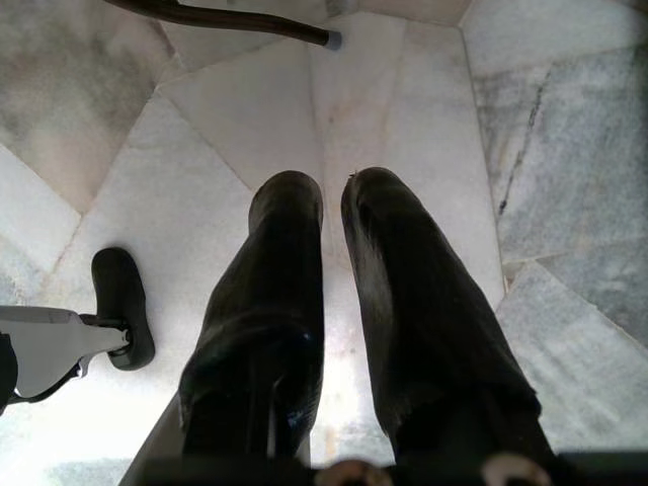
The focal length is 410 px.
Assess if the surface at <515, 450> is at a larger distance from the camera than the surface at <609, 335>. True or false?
false

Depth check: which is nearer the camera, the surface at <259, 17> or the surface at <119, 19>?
the surface at <259, 17>

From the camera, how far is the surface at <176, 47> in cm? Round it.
about 62 centimeters

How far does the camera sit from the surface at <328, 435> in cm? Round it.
about 65 centimeters

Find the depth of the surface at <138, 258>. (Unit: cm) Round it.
about 64 centimeters

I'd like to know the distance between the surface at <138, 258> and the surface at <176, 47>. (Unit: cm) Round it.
about 34 centimeters

